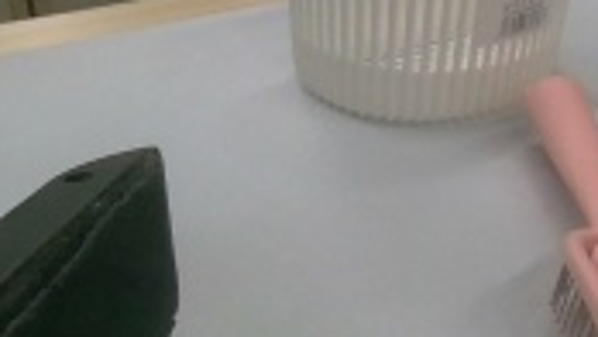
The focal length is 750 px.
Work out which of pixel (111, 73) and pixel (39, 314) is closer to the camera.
Pixel (39, 314)

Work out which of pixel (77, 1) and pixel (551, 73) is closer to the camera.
Pixel (551, 73)

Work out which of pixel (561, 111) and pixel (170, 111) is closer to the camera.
Pixel (561, 111)

